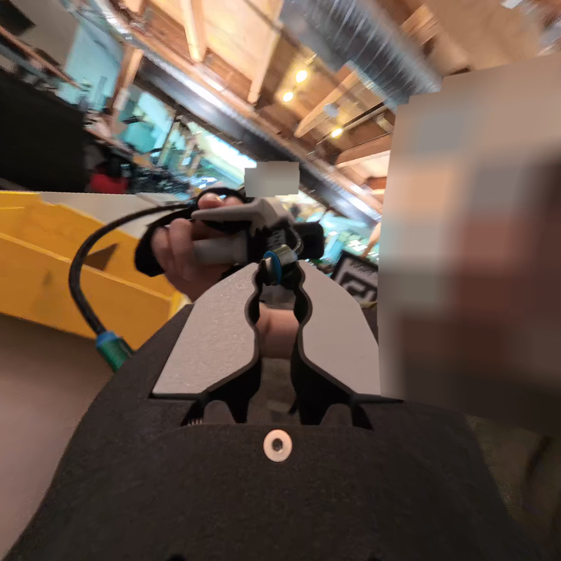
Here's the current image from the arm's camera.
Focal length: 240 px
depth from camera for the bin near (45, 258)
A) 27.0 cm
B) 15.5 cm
A
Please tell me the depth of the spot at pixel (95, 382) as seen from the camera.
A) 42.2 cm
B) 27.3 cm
B
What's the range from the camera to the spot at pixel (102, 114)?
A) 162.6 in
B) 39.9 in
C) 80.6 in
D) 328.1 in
A
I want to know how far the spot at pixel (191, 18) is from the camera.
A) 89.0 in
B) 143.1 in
B
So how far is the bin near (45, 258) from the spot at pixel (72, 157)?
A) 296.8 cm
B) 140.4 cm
B
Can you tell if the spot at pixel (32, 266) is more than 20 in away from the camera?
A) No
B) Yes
A
